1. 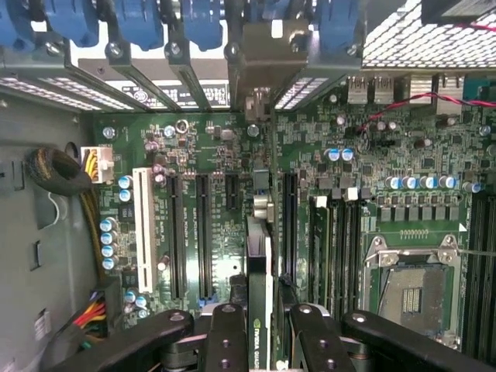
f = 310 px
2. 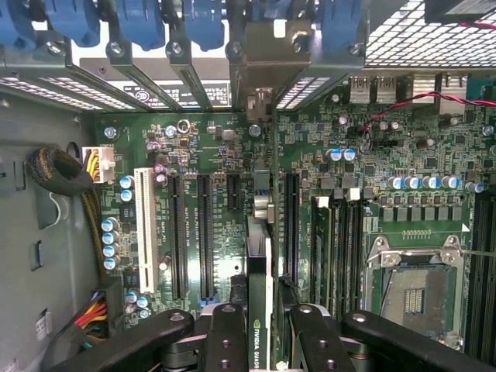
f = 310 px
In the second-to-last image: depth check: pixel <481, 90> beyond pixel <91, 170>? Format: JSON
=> {"value": true}
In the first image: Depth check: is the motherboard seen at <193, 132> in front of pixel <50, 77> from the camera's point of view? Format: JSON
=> {"value": false}
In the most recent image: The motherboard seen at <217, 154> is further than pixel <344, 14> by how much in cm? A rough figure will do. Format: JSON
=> {"value_cm": 12}
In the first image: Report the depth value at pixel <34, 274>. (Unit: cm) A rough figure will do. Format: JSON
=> {"value_cm": 16}
